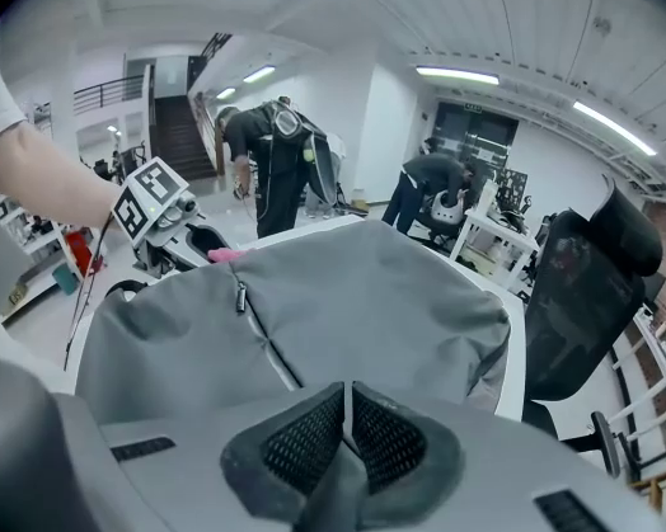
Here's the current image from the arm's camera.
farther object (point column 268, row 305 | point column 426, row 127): Point column 426, row 127
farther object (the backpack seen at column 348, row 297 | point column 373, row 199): Point column 373, row 199
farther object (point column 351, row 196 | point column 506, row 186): Point column 351, row 196
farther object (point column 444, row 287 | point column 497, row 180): Point column 497, row 180
